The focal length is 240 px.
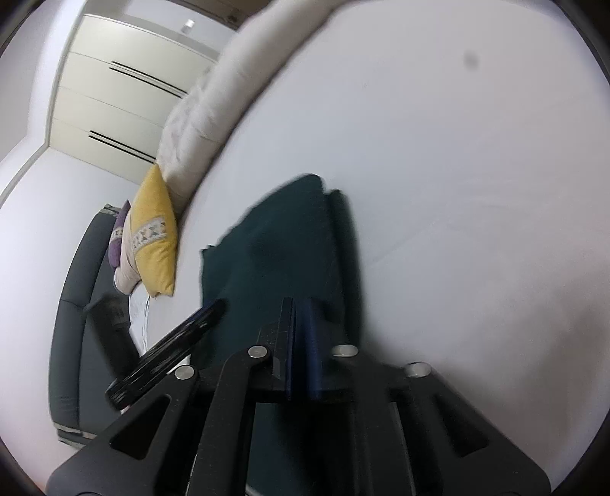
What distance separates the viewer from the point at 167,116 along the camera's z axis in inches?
63.90

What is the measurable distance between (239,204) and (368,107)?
21.2 cm

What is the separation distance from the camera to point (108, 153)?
5.535 ft

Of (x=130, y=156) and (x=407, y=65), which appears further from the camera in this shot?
(x=130, y=156)

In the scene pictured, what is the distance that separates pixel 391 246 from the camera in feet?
0.41

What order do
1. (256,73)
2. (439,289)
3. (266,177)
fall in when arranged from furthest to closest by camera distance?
1. (256,73)
2. (266,177)
3. (439,289)

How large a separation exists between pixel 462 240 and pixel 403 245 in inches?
1.32

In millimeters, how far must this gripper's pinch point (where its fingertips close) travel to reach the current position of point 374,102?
168

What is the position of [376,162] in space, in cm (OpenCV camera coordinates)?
(5.1, -5.8, 14.8)

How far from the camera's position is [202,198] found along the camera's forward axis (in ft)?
1.81

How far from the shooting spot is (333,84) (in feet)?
0.70

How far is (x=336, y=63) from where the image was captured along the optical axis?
225mm

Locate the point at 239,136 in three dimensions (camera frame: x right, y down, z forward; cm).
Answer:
(-12.8, -23.6, 45.4)

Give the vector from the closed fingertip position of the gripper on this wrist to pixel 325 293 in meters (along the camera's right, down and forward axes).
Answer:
(0.014, -0.009, 0.011)

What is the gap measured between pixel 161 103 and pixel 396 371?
7.543 ft

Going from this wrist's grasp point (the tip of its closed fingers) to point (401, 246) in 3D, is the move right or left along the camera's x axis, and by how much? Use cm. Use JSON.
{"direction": "right", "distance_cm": 5.3}

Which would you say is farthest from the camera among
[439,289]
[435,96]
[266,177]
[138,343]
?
[138,343]

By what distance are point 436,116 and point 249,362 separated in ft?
0.54

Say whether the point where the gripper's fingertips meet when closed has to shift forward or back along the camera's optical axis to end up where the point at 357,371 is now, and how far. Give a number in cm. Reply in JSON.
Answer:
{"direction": "back", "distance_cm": 6.3}

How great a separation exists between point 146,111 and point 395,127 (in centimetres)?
229.0

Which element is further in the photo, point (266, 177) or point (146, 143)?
point (146, 143)

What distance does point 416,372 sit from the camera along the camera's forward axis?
0.07 meters

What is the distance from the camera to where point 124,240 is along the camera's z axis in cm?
101.9

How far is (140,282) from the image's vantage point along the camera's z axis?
111.1 cm

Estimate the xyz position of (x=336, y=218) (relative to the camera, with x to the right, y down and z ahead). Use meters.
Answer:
(0.025, -0.021, 0.165)

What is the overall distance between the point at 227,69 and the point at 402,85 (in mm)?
474
